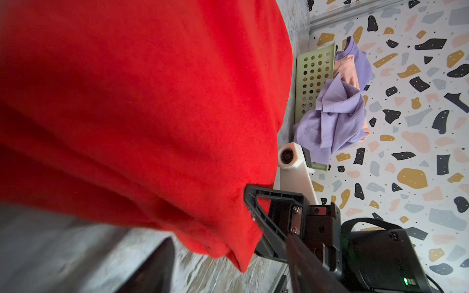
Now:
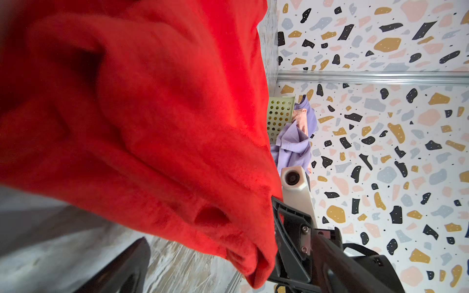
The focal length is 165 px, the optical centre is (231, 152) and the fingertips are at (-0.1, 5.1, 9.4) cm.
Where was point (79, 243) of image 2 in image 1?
[98, 247]
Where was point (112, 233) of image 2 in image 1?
[133, 233]
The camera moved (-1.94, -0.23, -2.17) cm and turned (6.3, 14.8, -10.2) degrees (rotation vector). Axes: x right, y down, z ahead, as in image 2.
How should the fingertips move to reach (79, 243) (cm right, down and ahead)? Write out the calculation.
Match in image 1: (98, 247)
Lens distortion: small
Without the rotation = (98, 247) rotated by (-6.3, -14.8, 10.2) degrees = (-38, 271)
Shift in x = -38 - 79 = -117 px
Pixels from centre = -38 - 231 = -269 px
Depth = (focal length * move right - pixels from centre * move ahead) / shift = (165 * (-1.94) - (-269) * (-2.17)) / (-117) = (-320.1 - 583.73) / (-117) = -903.83 / (-117) = 7.7 cm
Right of the camera ~ -7.2 cm
Down from the camera ~ 4.0 cm
From the fingertips = (right, down, depth) - fingertips = (-7.2, 4.0, 7.7) - (-0.1, 5.1, 9.4) = (-7.1, -1.1, -1.7) cm
Would closing now pinch that exact spot? no
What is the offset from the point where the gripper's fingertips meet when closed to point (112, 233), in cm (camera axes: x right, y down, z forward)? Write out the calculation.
Match in image 1: (133, 233)
Lens distortion: small
Without the rotation = (133, 233) rotated by (-6.3, -14.8, 10.2) degrees = (32, 251)
Shift in x = 32 - 112 = -80 px
Pixels from centre = 32 - 231 = -199 px
Depth = (focal length * move right - pixels from centre * move ahead) / shift = (165 * (-1.94) - (-199) * (-2.17)) / (-80) = (-320.1 - 431.83) / (-80) = -751.93 / (-80) = 9.4 cm
Right of the camera ~ -6.8 cm
Down from the camera ~ 4.3 cm
From the fingertips = (right, down, depth) - fingertips = (-6.8, 4.3, 9.4) - (-0.1, 5.1, 9.4) = (-6.7, -0.8, 0.0) cm
Would closing now pinch that exact spot? no
